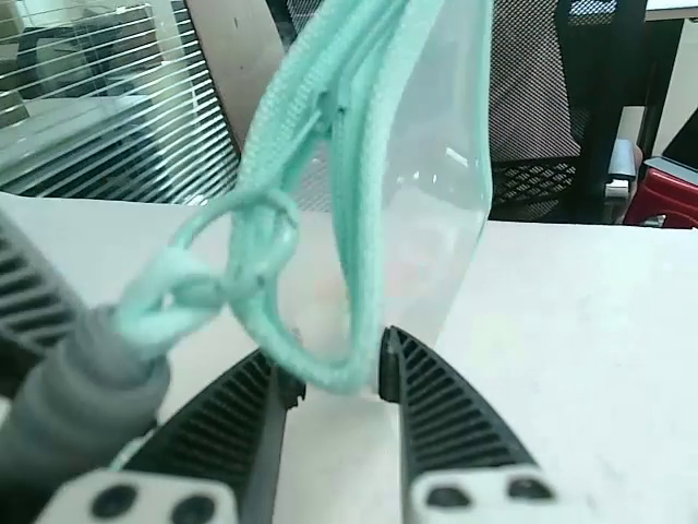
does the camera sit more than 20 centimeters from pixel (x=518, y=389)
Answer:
Yes
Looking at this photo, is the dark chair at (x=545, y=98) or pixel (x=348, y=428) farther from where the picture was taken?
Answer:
The dark chair at (x=545, y=98)
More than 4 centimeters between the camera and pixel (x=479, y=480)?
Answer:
Yes
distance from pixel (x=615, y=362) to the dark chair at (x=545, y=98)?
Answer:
Around 46 centimeters
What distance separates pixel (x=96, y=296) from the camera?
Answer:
Around 47 centimeters
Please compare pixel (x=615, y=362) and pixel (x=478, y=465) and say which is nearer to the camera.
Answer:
Pixel (x=478, y=465)
